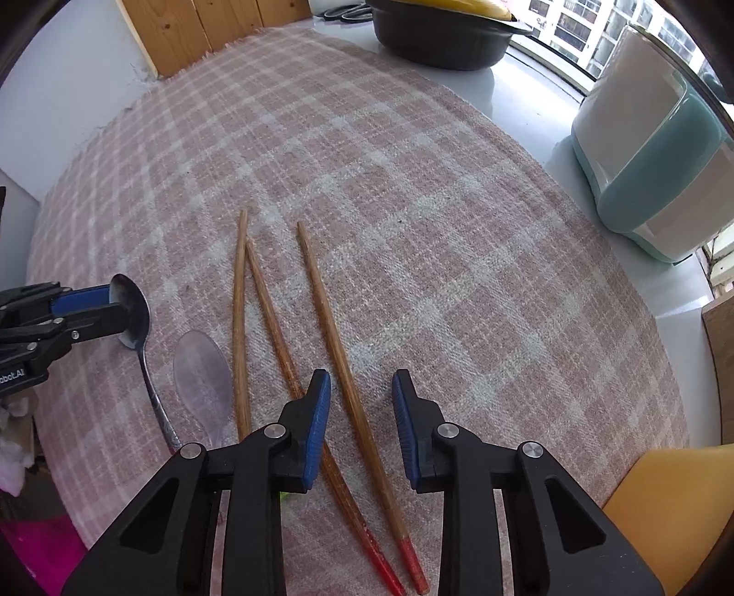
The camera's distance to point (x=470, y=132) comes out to 17.1cm.
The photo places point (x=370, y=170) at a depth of 16.2cm.
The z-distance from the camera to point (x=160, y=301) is 14.5cm.
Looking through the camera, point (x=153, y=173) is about 17.8cm away.
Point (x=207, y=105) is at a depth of 20.1cm.
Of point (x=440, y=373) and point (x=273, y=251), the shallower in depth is point (x=440, y=373).
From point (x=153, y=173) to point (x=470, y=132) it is 26.5cm.
